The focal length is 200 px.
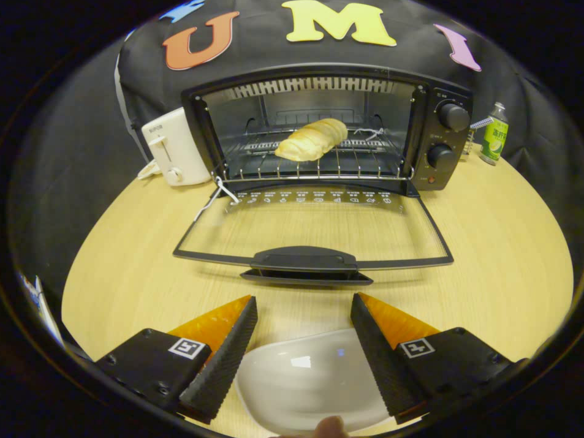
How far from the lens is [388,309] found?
10.8 centimetres

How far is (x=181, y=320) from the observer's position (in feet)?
0.54

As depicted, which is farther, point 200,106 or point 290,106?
point 290,106

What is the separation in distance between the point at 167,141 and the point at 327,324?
0.35 metres

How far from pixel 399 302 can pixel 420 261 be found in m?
0.05

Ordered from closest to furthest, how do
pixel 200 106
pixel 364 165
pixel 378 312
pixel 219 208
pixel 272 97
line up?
pixel 378 312
pixel 200 106
pixel 364 165
pixel 219 208
pixel 272 97

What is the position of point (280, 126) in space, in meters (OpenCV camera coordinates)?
(-0.025, -0.219, 0.373)

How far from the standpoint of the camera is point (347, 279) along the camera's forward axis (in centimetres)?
14.5

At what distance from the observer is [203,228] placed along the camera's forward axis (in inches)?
10.01

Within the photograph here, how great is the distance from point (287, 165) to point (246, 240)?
0.13 m

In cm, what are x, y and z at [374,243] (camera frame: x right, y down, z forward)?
(8.9, 3.0, 20.2)

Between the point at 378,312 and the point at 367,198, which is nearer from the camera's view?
the point at 378,312

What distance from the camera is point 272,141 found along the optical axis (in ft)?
1.04

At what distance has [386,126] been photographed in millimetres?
253

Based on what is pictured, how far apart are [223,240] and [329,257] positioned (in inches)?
5.54

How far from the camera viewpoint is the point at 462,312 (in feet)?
0.40

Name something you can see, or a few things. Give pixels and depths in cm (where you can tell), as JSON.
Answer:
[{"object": "long golden bread roll", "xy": [312, 140], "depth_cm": 19.9}, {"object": "white dish", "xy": [306, 380]}, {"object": "white string", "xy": [230, 193]}, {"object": "wooden worktop", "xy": [508, 255]}, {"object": "green-labelled bottle", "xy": [494, 136]}, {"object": "white pop-up toaster", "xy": [174, 151], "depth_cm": 26.7}]

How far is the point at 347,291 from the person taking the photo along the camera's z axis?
0.17m
